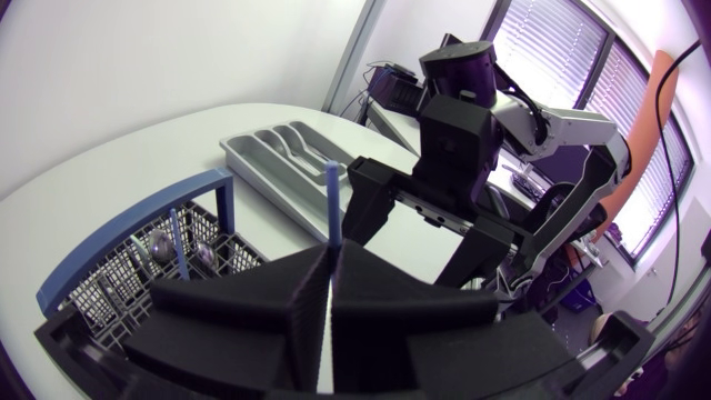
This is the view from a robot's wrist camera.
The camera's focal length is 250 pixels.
the grey drawer organizer at [261, 150] range from camera	0.55 meters.
more remote of the spot at [527, 11] and the spot at [512, 208]	The spot at [527, 11].
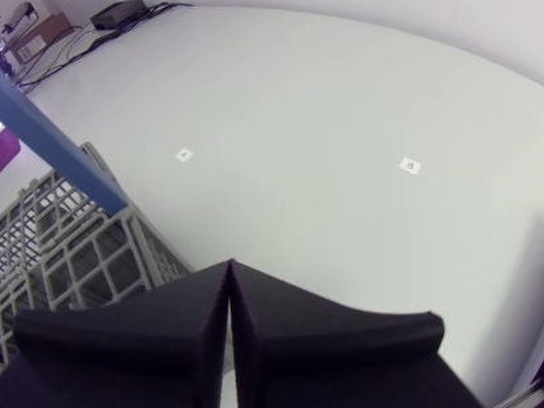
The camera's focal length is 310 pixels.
the spot at [417, 393] range from camera	0.04 meters.
more remote of the spot at [406, 203] and the spot at [292, 303]	The spot at [406, 203].
